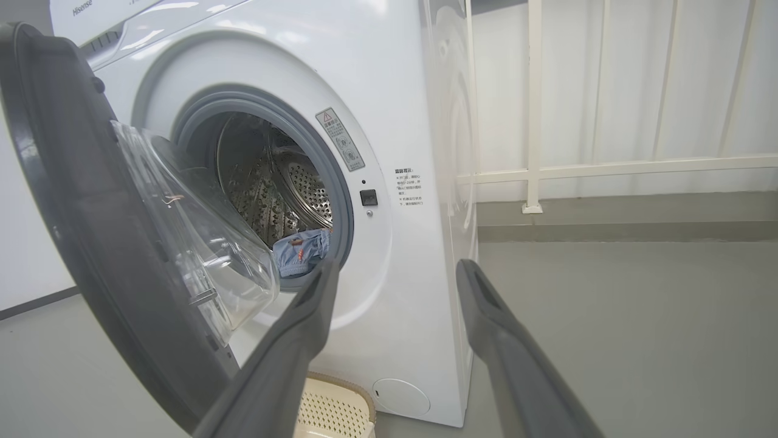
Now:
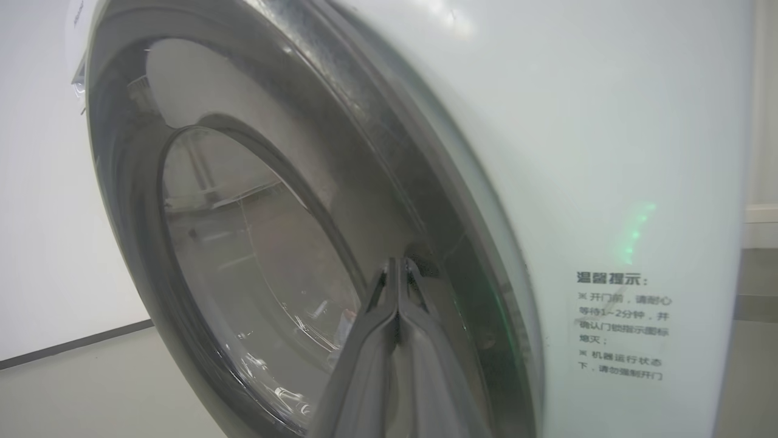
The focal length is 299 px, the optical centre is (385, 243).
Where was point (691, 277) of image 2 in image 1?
[423, 167]
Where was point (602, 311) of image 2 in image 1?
[403, 182]
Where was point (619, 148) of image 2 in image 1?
[400, 127]
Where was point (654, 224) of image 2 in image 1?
[411, 151]
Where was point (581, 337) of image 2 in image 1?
[399, 193]
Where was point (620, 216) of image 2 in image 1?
[403, 148]
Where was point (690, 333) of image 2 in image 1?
[425, 186]
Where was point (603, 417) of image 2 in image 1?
[409, 225]
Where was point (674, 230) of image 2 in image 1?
[416, 153]
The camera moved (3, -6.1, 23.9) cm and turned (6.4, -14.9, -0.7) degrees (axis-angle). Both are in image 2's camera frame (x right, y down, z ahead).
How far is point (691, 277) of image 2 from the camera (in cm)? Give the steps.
Same point in image 1: (423, 167)
Lens distortion: too large to triangulate
Depth by eye ≈ 9.9 cm
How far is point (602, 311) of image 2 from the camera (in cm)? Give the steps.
Same point in image 1: (403, 182)
Lens distortion: small
Without the rotation = (403, 182) rotated by (-6.4, 14.9, 0.7) degrees = (484, 215)
Shift in x = 484 - 602 = -118 px
Pixels from centre = 484 - 385 = 99 px
Depth = (focal length · move right - pixels from centre · move ahead) / shift = (299 · 3 - 99 · 23.9) / (-118) = (897 - 2366.1) / (-118) = -1469.1 / (-118) = 12.4 cm
